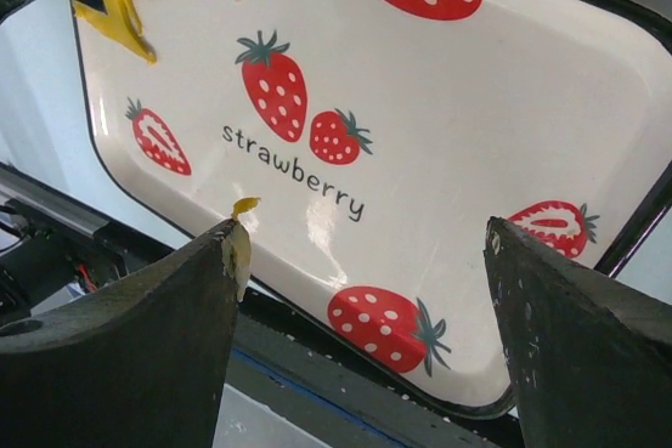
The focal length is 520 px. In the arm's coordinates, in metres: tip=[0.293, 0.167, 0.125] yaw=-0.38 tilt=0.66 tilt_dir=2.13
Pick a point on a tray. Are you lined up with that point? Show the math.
Tray: pixel (529, 117)
Going straight down, the gripper lands at: (498, 103)
Offset right in the picture ≈ 0.014 m
Offset up in the picture ≈ -0.004 m
Picture right, in the arm's axes = (cos(yaw), sin(yaw)) = (cos(-0.38), sin(-0.38)) = (0.929, -0.371)
Picture up, in the arm's axes = (-sin(yaw), cos(yaw)) = (0.371, 0.929)
Move = offset right · picture right + offset up · picture up = 0.014 · (0.929, -0.371) + (-0.004) · (0.371, 0.929) = (0.012, -0.009) m
Goal = tip + move = (0.293, 0.167) + (0.012, -0.009) = (0.305, 0.158) m
Length of the move = √(0.012² + (-0.009)²) = 0.015 m
Lined up (within 0.02 m)? 0.015 < 0.02, so yes
